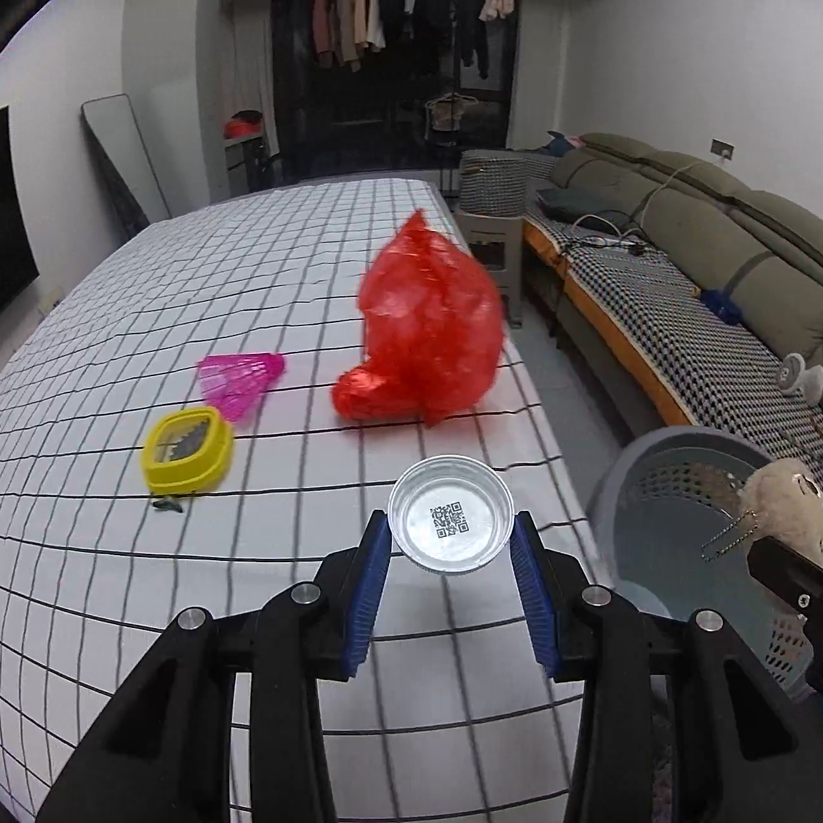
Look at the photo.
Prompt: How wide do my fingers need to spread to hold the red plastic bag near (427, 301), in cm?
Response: Just about 8.3 cm.

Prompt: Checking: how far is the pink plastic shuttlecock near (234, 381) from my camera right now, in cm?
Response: It's 23.7 cm away.

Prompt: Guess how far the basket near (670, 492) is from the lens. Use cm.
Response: 34.6 cm.

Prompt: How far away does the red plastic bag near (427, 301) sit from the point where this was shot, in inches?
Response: I'd say 7.9 in.

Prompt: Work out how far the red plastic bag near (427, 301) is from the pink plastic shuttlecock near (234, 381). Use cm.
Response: It comes to 14.6 cm.

